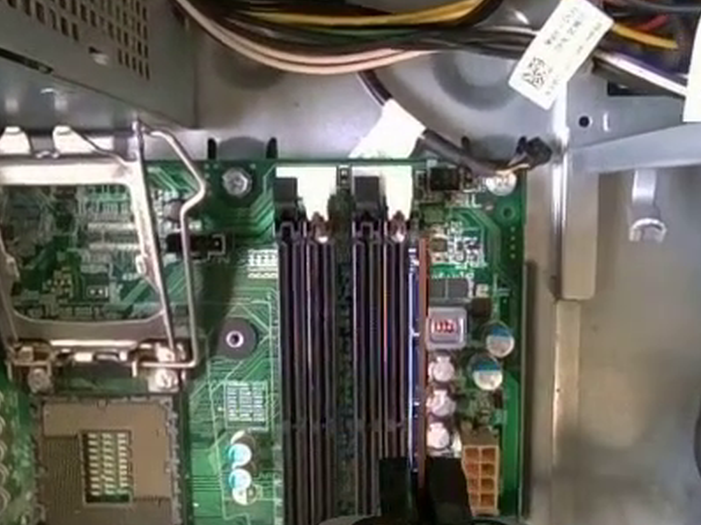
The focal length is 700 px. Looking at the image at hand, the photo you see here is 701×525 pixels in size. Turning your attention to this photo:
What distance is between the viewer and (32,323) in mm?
189

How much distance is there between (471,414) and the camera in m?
0.191

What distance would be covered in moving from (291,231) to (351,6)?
0.207 feet

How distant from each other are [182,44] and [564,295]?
0.126 meters

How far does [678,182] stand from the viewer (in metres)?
0.203

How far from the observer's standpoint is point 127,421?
197 mm

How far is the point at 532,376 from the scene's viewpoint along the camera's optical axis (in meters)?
0.204

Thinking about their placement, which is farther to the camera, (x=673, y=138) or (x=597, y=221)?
(x=597, y=221)

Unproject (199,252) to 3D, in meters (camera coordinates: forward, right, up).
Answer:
(0.190, -0.041, 0.003)

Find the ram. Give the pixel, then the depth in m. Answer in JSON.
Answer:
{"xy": [420, 351], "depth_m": 0.188}

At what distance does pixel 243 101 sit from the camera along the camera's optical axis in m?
0.199

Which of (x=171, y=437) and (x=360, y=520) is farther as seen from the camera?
(x=171, y=437)

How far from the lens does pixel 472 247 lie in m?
0.191

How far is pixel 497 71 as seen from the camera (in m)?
0.197

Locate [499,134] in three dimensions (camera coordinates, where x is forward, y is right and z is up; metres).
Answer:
(0.197, 0.042, 0.036)

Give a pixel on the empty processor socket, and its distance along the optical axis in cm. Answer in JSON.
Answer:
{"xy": [103, 464], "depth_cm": 19.9}

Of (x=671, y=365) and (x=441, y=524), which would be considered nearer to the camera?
(x=441, y=524)

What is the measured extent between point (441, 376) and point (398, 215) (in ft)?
0.144

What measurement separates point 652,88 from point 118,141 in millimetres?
137
